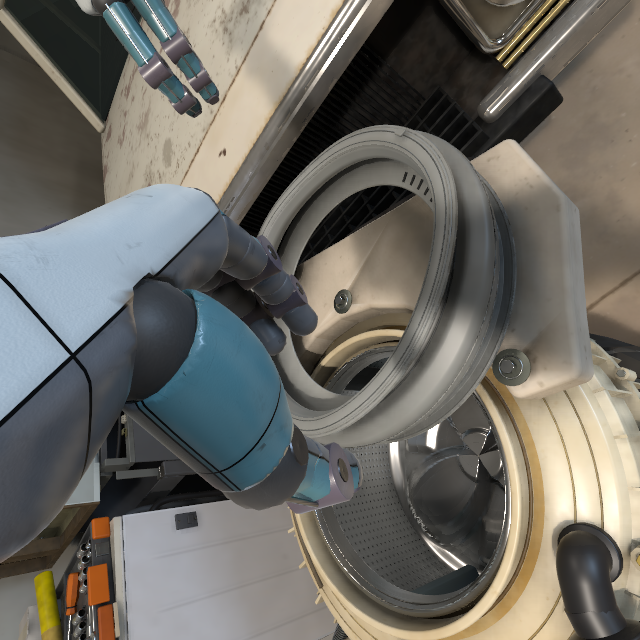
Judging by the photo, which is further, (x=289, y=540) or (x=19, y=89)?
(x=19, y=89)

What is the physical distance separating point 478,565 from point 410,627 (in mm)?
333

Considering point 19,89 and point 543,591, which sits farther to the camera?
point 19,89

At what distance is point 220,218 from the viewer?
147 mm

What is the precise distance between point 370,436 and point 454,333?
0.149 meters

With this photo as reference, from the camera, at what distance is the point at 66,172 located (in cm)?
326.2

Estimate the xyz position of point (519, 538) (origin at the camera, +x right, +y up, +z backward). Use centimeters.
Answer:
(19.8, -21.7, -39.7)

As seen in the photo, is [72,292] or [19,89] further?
[19,89]

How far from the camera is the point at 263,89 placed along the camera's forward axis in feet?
2.951

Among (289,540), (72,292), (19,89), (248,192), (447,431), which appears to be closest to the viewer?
(72,292)

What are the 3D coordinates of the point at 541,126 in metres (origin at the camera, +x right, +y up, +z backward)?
(0.704, 0.615, -1.269)

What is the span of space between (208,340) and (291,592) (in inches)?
59.16

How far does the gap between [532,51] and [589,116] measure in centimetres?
43.7

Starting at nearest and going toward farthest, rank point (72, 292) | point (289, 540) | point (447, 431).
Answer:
point (72, 292) < point (447, 431) < point (289, 540)

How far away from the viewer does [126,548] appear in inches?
43.89

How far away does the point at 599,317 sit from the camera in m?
1.067

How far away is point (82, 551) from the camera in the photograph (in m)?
1.136

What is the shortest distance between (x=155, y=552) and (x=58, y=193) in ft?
9.607

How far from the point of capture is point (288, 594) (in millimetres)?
1297

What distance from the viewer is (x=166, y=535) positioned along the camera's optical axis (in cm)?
119.7

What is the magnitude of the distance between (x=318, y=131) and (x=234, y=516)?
4.085 ft

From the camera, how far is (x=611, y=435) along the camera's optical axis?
0.397m

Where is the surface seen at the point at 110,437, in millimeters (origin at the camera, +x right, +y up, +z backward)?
(-979, -549, -1866)
